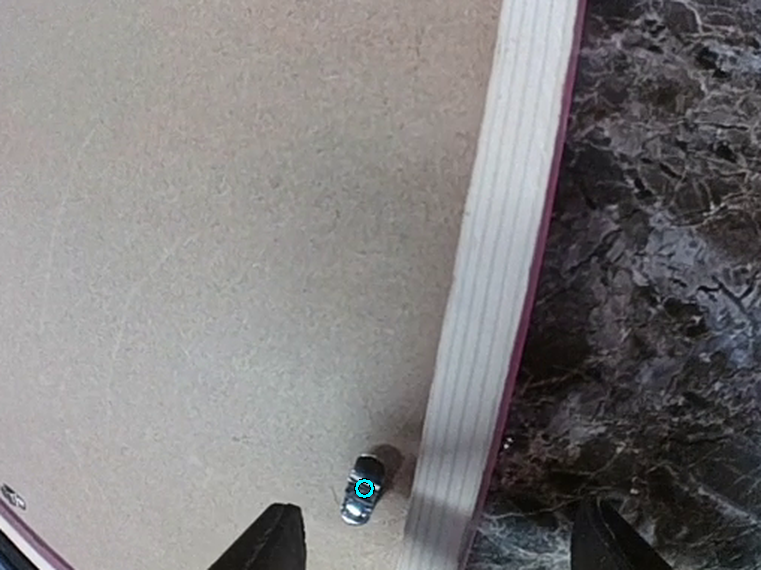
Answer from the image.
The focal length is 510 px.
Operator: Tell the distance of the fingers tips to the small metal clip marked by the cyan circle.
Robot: 2.5 cm.
